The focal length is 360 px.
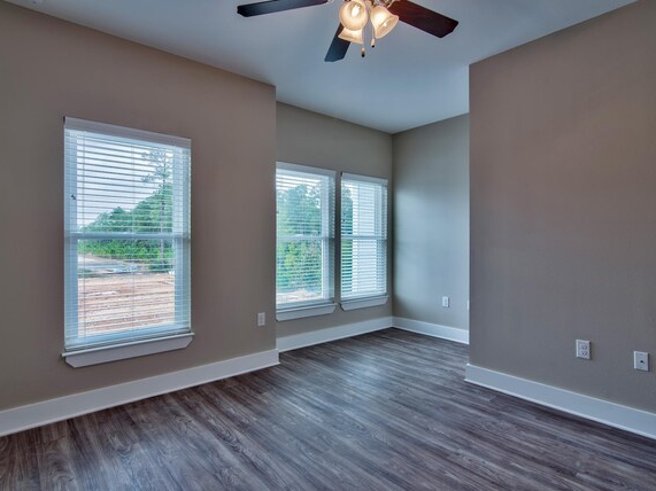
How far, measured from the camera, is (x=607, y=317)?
250cm

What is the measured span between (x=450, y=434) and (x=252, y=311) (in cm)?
194

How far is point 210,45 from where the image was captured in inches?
110

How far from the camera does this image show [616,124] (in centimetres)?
246

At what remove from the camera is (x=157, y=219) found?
287 cm

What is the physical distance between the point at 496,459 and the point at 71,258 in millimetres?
2951

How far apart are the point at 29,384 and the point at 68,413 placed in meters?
0.32

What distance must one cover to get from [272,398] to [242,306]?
917 millimetres

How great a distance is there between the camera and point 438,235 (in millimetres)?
4645

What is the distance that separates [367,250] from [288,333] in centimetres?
155

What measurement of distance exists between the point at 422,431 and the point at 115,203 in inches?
104

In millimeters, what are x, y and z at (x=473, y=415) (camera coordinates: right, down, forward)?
(1001, 1175, 2553)

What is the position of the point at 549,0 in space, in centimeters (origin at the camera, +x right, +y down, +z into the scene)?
(137, -152, 232)

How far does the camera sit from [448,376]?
3273 millimetres

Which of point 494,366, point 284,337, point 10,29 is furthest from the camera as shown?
point 284,337

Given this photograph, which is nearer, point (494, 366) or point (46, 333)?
point (46, 333)

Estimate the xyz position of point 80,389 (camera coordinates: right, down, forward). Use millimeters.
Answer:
(-1735, 1012, 2497)

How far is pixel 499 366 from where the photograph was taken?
301 cm

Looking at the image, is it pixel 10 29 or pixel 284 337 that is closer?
pixel 10 29

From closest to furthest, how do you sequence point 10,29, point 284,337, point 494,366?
point 10,29 < point 494,366 < point 284,337

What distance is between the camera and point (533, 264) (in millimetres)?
2838

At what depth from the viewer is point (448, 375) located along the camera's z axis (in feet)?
10.8

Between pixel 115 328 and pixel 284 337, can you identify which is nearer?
pixel 115 328
